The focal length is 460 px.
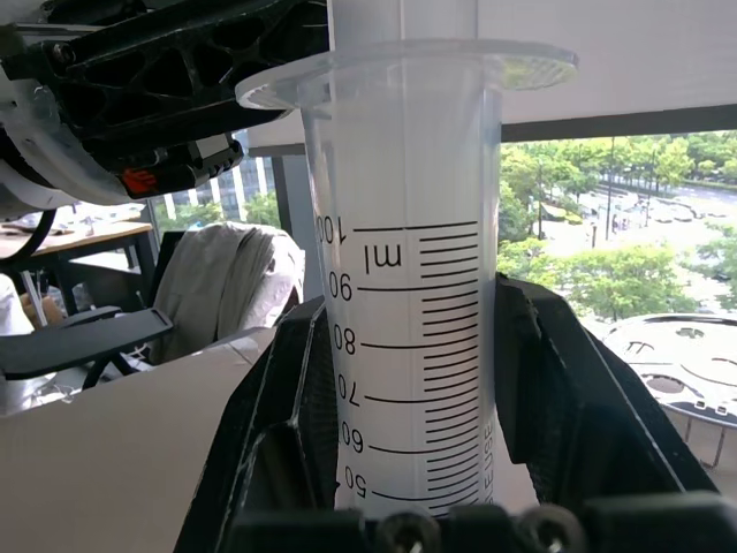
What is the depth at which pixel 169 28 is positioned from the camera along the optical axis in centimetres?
9.1

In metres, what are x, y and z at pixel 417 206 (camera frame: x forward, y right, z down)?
(0.072, 0.009, -0.011)

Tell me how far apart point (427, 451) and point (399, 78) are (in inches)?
2.49

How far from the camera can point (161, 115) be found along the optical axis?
10.3cm

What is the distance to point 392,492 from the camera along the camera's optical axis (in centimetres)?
8.5

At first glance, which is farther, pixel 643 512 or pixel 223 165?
pixel 223 165

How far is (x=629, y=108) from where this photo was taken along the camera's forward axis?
575 millimetres

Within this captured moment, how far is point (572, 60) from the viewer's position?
0.240 feet

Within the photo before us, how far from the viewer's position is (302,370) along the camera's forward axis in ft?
0.225

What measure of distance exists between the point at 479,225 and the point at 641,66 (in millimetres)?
630

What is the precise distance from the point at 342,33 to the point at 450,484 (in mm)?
83

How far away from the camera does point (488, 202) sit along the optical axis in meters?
0.076

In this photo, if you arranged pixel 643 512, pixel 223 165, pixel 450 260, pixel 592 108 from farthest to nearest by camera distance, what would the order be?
pixel 592 108 > pixel 223 165 > pixel 450 260 > pixel 643 512

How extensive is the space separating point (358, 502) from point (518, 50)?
85 mm

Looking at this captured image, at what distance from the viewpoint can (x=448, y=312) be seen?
7.6cm

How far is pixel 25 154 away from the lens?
13.5 centimetres

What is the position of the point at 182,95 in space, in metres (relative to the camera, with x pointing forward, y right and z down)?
(0.098, -0.038, -0.040)

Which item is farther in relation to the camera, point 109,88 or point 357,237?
point 109,88

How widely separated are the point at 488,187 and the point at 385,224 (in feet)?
0.063

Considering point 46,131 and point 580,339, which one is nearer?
point 580,339

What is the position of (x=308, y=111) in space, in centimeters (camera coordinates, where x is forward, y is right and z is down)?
(7.7, -0.9, -2.8)

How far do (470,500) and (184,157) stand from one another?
12.8cm

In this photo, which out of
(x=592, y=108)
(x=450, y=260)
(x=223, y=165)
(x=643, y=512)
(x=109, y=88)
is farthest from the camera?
(x=592, y=108)
